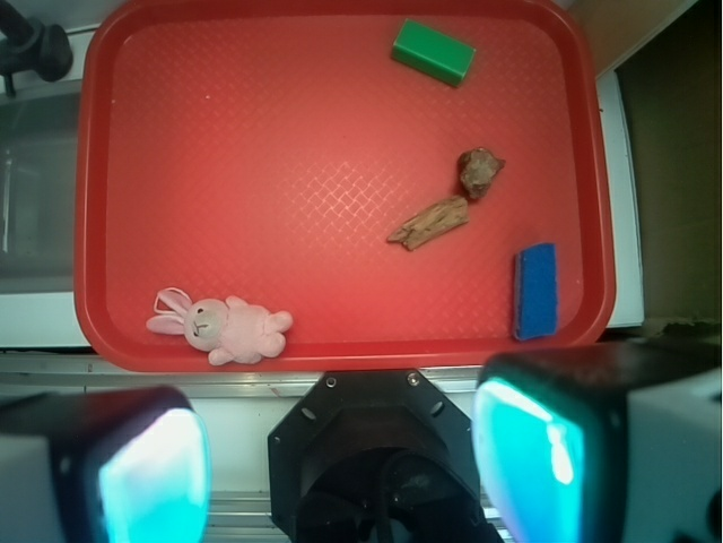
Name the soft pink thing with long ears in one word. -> Bunny
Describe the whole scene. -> A red tray with a textured surface holds a few small objects spread apart, including a pink plush bunny at the lower left and a green block near the top. Two rough brown pieces lie right of the middle, and a blue block sits at the lower right. Parts of the gripper, with glowing cyan fingertips, show along the bottom edge.
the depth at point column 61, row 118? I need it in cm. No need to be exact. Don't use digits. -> thirty centimetres
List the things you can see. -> I can see a red tray holding a green block, two brown pieces that look like wood, a blue sponge-like block and a pink toy bunny.
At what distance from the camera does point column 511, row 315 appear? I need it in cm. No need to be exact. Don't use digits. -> twenty-eight centimetres
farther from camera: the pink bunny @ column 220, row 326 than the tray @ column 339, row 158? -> no
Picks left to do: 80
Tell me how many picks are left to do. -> 80 picks left
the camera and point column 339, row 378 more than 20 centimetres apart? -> yes
